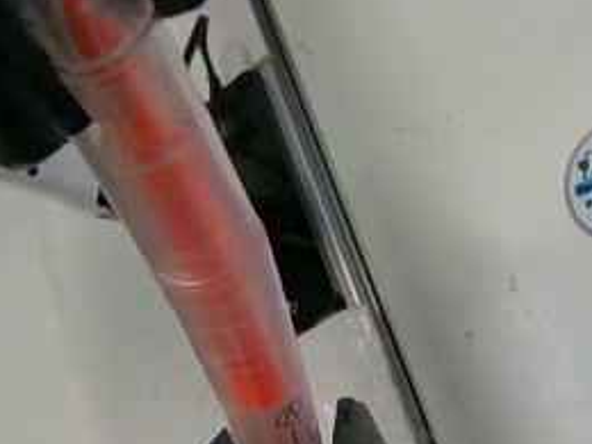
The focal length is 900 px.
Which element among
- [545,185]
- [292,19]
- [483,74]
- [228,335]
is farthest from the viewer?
[292,19]

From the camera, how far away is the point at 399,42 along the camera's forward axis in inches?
23.73

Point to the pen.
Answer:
(171, 196)

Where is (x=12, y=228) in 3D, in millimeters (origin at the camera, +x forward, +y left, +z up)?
(853, 265, -8)

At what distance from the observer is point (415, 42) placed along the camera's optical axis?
23.40 inches

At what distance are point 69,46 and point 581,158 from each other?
39.6 cm

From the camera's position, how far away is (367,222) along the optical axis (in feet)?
1.950

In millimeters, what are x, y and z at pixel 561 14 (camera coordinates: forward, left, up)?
(530, -156, 121)

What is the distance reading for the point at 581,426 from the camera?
0.477m

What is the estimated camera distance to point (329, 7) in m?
0.648

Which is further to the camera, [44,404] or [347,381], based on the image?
[44,404]

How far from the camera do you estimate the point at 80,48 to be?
70 mm

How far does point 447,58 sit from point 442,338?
0.178 metres

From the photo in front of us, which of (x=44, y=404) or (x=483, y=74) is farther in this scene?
(x=44, y=404)

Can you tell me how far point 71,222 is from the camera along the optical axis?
0.796 metres

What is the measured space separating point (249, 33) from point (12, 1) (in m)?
0.633

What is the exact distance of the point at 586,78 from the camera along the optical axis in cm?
51.3

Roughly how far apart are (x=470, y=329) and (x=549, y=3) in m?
0.199
